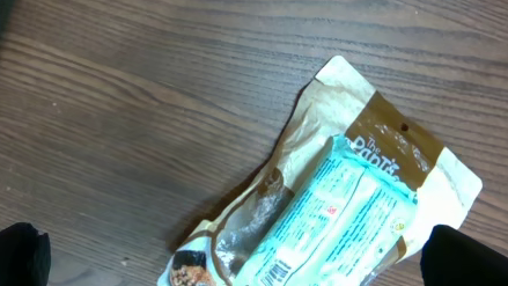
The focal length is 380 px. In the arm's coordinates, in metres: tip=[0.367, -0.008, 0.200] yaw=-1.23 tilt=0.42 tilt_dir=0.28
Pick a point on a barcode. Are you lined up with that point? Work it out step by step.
Barcode: pixel (275, 275)
Where the gripper would land: (213, 145)
Error right in the picture ≈ 0.043 m
Error up in the picture ≈ -0.082 m
Picture right, in the arm's axes = (cos(yaw), sin(yaw)) = (cos(-1.23), sin(-1.23)) = (0.334, -0.942)
Picture up, in the arm's axes = (-sin(yaw), cos(yaw)) = (0.942, 0.334)
Move = error right × picture right + error up × picture up = 0.043 × (0.334, -0.942) + (-0.082) × (0.942, 0.334) = (-0.063, -0.068) m
New position = tip + move = (0.367, -0.008) + (-0.063, -0.068) = (0.304, -0.076) m
Length of the move = √((-0.063)² + (-0.068)²) = 0.093 m
Lined up (within 0.02 m)? 0.093 ≥ 0.02, so no
